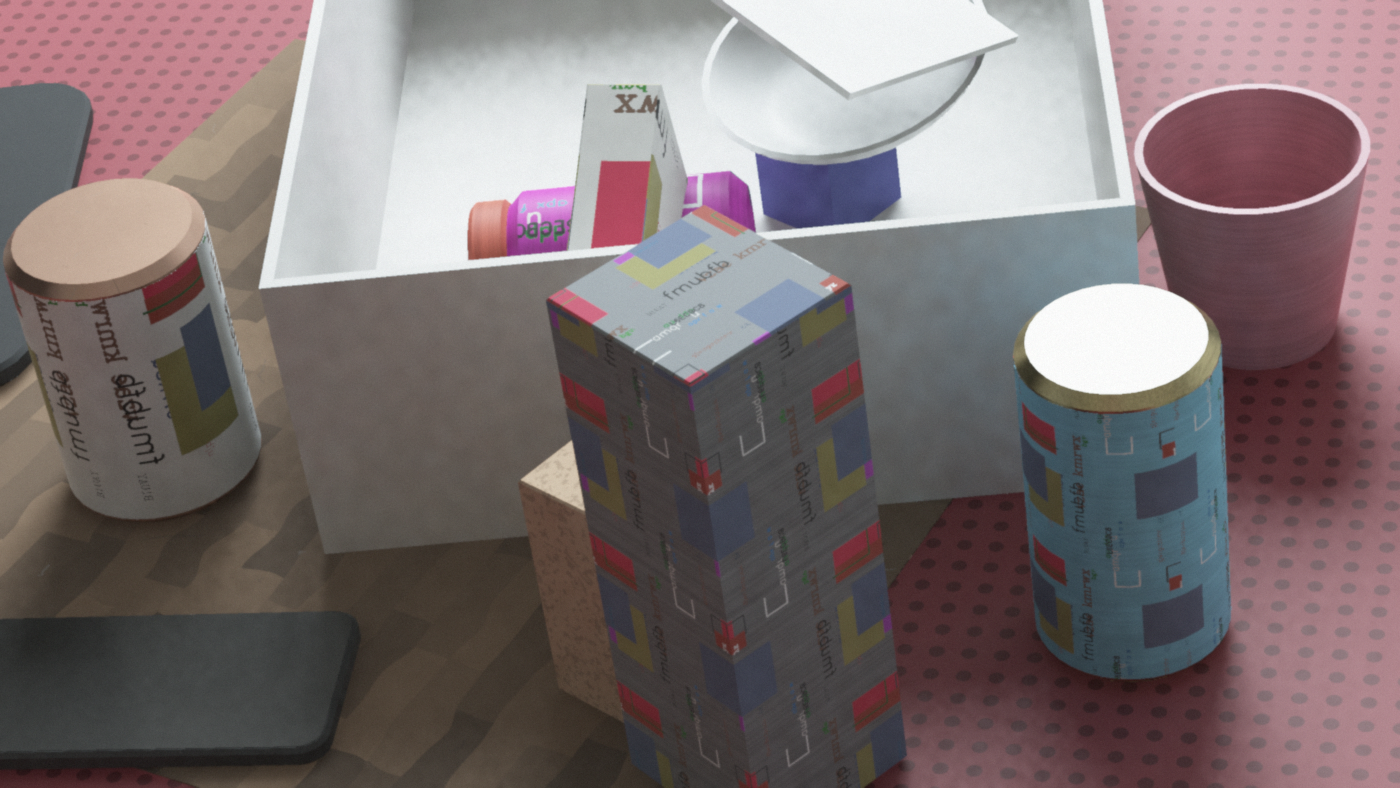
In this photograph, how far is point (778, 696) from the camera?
3.493 feet

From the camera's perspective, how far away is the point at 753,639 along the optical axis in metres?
1.045

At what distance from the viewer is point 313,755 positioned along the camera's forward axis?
115.4 centimetres

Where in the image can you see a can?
[134,349]

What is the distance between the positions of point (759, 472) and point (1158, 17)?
521 millimetres

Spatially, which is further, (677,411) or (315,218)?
(315,218)

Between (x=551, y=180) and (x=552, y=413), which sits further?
(x=551, y=180)

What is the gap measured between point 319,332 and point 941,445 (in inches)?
8.78

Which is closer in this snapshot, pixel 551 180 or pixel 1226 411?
pixel 1226 411

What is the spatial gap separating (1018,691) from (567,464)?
6.70 inches

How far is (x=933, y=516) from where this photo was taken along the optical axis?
4.004ft

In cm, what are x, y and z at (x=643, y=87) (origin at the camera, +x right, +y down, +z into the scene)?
(-2.0, -11.0, 122.6)

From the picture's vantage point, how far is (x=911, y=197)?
1376 mm

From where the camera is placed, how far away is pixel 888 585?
1.194m

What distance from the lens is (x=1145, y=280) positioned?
51.89 inches

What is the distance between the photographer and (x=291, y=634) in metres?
1.199

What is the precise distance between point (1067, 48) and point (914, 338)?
30.6 cm

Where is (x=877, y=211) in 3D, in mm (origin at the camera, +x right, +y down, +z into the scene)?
(71, -73, 1368)
